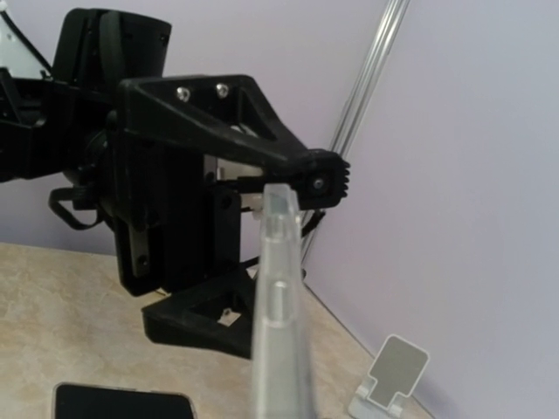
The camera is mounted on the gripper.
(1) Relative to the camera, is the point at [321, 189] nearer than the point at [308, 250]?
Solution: yep
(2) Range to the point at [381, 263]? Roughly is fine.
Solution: 80 cm
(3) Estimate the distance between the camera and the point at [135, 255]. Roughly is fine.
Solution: 22 cm
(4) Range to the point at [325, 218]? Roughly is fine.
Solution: 95 cm
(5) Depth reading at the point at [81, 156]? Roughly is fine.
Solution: 26 cm
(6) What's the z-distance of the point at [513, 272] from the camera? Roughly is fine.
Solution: 59 cm
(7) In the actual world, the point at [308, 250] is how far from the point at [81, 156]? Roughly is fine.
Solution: 75 cm
